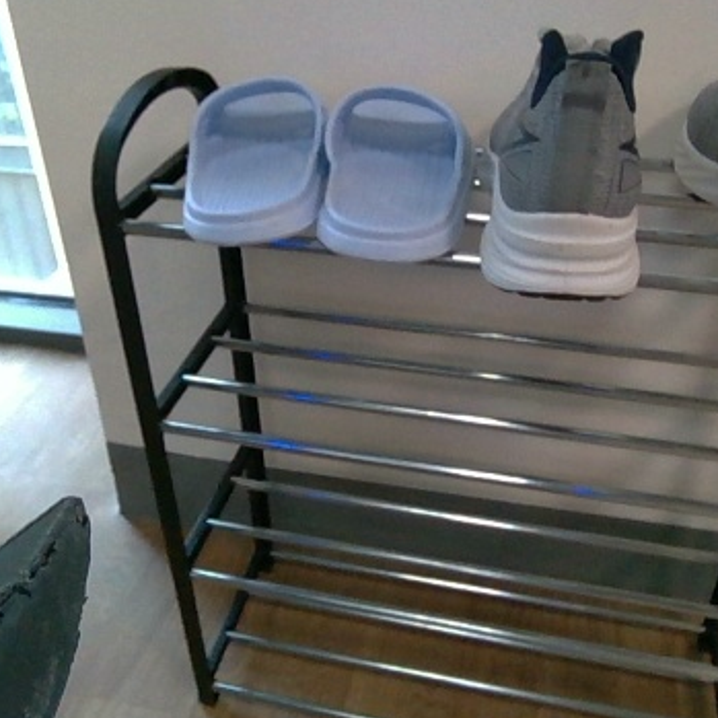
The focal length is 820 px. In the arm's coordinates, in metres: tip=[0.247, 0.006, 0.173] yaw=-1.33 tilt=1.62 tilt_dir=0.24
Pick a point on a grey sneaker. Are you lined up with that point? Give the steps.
Grey sneaker: pixel (564, 180)
Where the gripper would land, going straight down: below the picture
Error right in the picture ≈ 0.095 m
Error up in the picture ≈ 0.339 m
Picture right, in the arm's axes = (cos(yaw), sin(yaw)) = (cos(-1.33), sin(-1.33)) = (0.238, -0.971)
Picture up, in the arm's axes = (-sin(yaw), cos(yaw)) = (0.971, 0.238)
Move = error right × picture right + error up × picture up = 0.095 × (0.238, -0.971) + 0.339 × (0.971, 0.238) = (0.352, -0.012) m
Goal = tip + move = (0.247, 0.006) + (0.352, -0.012) = (0.599, -0.006) m
Length of the move = √(0.352² + (-0.012)²) = 0.352 m
Lined up (within 0.02 m)? 0.352 ≥ 0.02, so no
